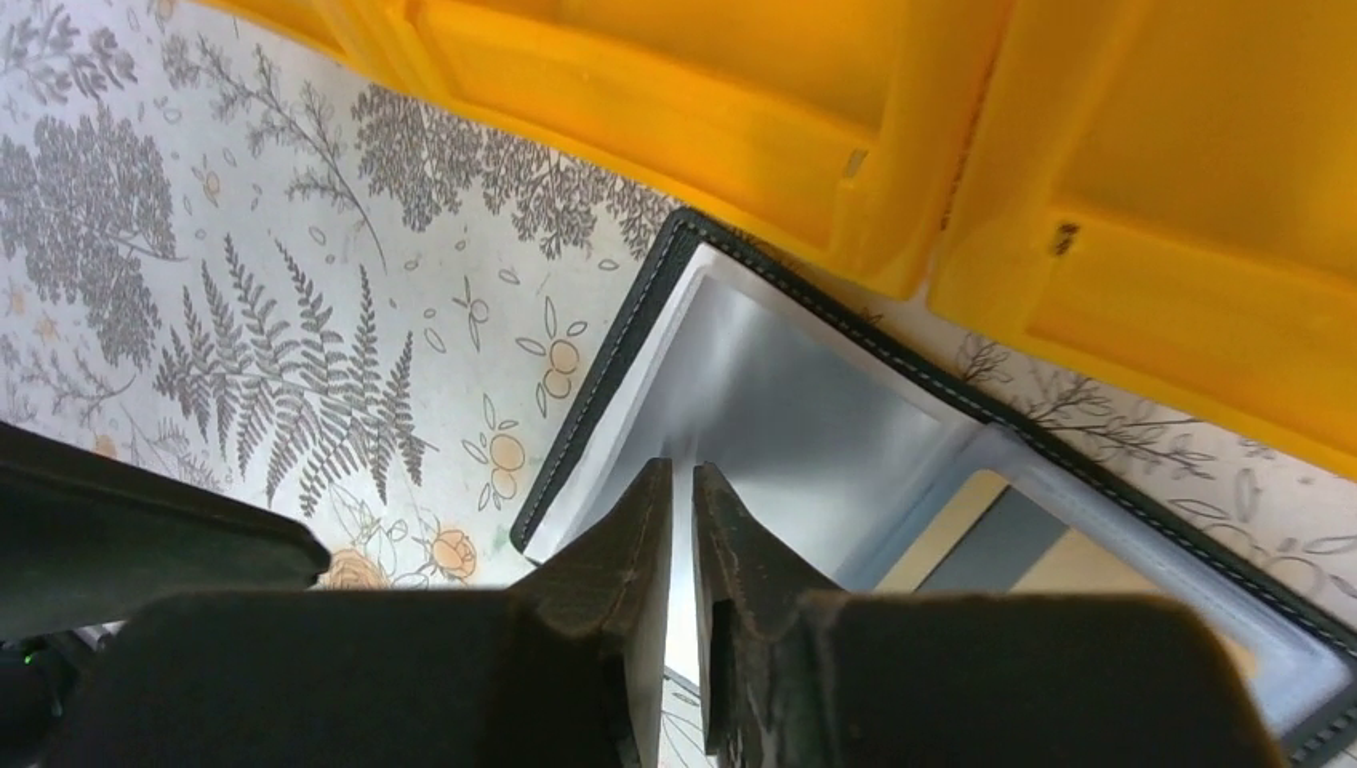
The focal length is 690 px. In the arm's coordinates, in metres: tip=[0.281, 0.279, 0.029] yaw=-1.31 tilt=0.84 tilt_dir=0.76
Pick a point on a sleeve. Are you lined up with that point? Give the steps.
Sleeve: at (770, 386)
Going straight down, the gripper lands at: (728, 452)
Offset right in the image ≈ 0.013 m
Offset up in the image ≈ 0.018 m
Image right, in the arm's axes = (cos(yaw), sin(yaw)) = (cos(-1.31), sin(-1.31)) = (0.258, -0.966)
Image up, in the arm's axes = (-sin(yaw), cos(yaw)) = (0.966, 0.258)
Move = offset right * image right + offset up * image up = 0.013 * (0.258, -0.966) + 0.018 * (0.966, 0.258) = (0.021, -0.008) m
New position = tip + move = (0.281, 0.279) + (0.021, -0.008) = (0.302, 0.271) m
Distance to move = sqrt(0.021^2 + (-0.008)^2) = 0.022 m
Lined up (within 0.02 m)? 0.022 >= 0.02, so no
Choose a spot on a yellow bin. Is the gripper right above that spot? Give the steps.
Yellow bin: at (672, 96)
Going straight down, the gripper lands at: (728, 452)
Offset right in the image ≈ 0.011 m (measured in the arm's xy plane; from this camera angle, the point appears left of the landing spot)
Offset up in the image ≈ 0.072 m
Image right, in the arm's axes = (cos(yaw), sin(yaw)) = (cos(-1.31), sin(-1.31)) = (0.258, -0.966)
Image up, in the arm's axes = (-sin(yaw), cos(yaw)) = (0.966, 0.258)
Move = offset right * image right + offset up * image up = 0.011 * (0.258, -0.966) + 0.072 * (0.966, 0.258) = (0.072, 0.008) m
New position = tip + move = (0.281, 0.279) + (0.072, 0.008) = (0.353, 0.287) m
Distance to move = sqrt(0.072^2 + 0.008^2) = 0.072 m
Lined up (within 0.02 m)? 0.072 >= 0.02, so no
